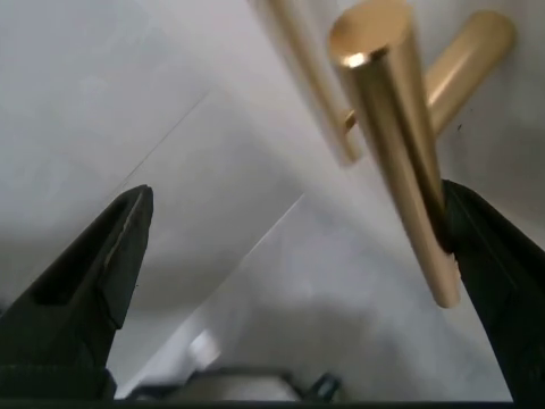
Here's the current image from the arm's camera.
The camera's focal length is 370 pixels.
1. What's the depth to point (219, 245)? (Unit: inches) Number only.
32.8
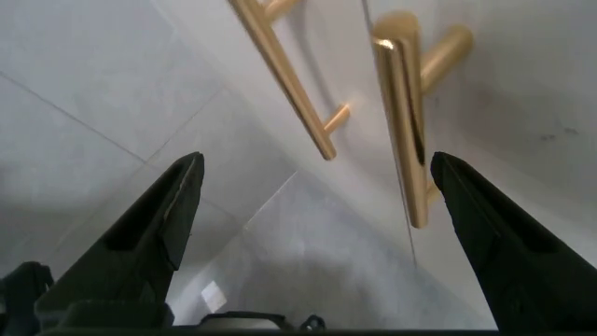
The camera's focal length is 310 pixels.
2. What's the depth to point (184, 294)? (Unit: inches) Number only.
36.6
